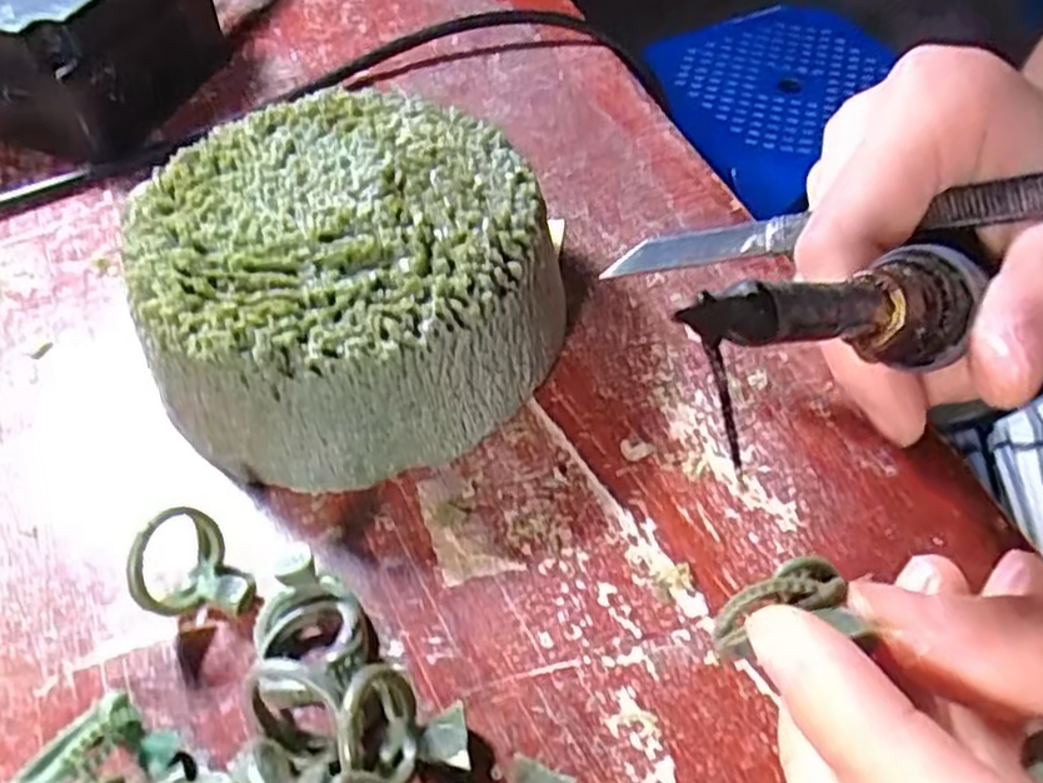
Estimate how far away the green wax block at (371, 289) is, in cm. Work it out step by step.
Opposite edges: (127, 289), (566, 292)
True size ≈ 11.4 cm
Size in the image = √((566 - 127)² + (292 - 289)²) = 439 px
Focal length ≈ 830 px
Distance = focal length × true size / size in the image = 830 × 11.4 / 439 = 21.6 cm
